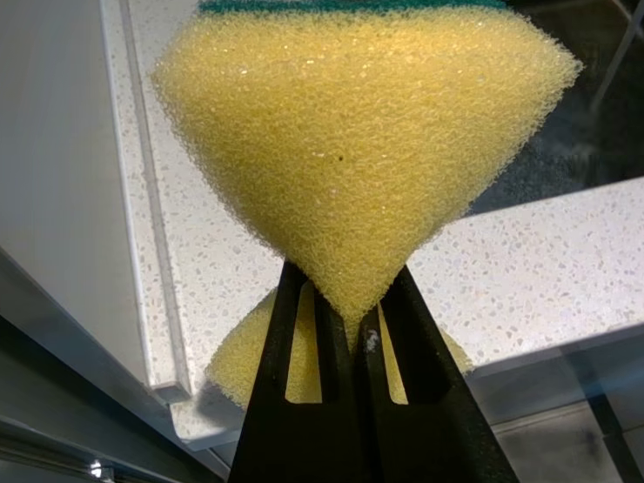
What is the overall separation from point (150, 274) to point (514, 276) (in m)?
0.228

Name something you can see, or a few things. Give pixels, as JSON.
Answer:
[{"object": "sponge", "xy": [362, 124]}]

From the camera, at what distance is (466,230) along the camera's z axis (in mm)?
378

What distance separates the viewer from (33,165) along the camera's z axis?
18.5cm

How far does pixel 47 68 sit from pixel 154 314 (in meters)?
0.139

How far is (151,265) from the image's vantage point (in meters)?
0.321

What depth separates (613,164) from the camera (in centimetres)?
69.7

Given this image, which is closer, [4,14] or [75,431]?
[4,14]

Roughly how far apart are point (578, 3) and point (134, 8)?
0.633m

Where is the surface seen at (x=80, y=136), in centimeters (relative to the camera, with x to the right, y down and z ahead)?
(-11.3, -4.9, 25.9)

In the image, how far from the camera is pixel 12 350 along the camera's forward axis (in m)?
0.227

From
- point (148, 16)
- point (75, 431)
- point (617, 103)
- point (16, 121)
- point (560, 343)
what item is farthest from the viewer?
point (617, 103)

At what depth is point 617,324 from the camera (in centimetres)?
36.0

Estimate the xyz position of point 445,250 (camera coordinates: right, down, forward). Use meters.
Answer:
(0.079, 0.006, 0.374)

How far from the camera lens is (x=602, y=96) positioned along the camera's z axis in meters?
0.738

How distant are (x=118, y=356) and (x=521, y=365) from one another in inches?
9.81

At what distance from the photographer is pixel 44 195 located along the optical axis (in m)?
0.189

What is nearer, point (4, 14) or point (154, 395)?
point (4, 14)
